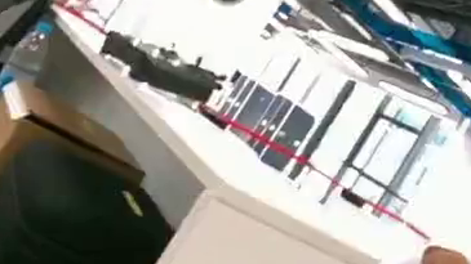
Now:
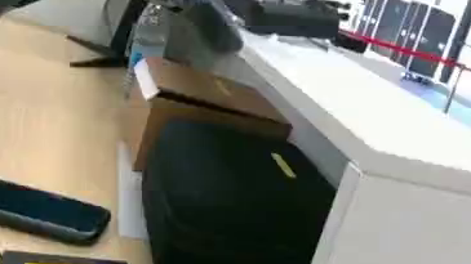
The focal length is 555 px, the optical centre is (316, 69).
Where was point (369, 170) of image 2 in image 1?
[219, 197]
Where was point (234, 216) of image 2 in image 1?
[81, 235]
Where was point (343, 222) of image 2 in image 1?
[189, 235]
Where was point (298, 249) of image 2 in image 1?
out of view
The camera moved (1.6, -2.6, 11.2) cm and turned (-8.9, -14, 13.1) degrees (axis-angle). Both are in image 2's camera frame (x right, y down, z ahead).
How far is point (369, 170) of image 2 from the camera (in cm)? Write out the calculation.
In image 1: (219, 197)
Lens distortion: small
Without the rotation = (219, 197) rotated by (8.9, 14, -13.1) degrees = (376, 111)
Disparity in y = 111 - 170 = -59 px
Pixels from centre = 111 - 69 = 42 px
Depth = (focal length · move down - pixels from centre · move ahead) / disparity = (555 · (-2.6) - 42 · 11.2) / (-59) = (-1443 - 470.4) / (-59) = -1913.4 / (-59) = 32.4 cm
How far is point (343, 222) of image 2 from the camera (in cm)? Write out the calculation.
In image 1: (189, 235)
Lens distortion: small
Without the rotation = (189, 235) rotated by (8.9, 14, -13.1) degrees = (357, 151)
Disparity in y = 151 - 222 = -71 px
Pixels from centre = 151 - 69 = 82 px
Depth = (focal length · move down - pixels from centre · move ahead) / disparity = (555 · (-2.6) - 82 · 11.2) / (-71) = (-1443 - 918.4) / (-71) = -2361.4 / (-71) = 33.3 cm
